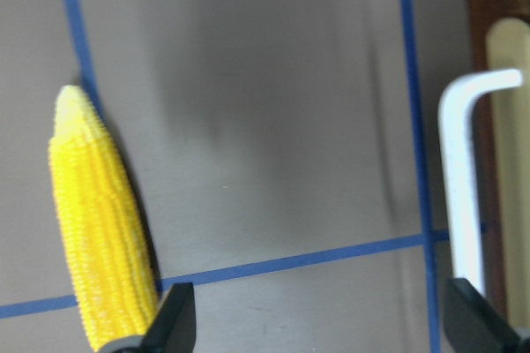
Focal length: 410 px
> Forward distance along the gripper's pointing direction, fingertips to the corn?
109 mm
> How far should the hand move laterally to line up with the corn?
left by 133 mm
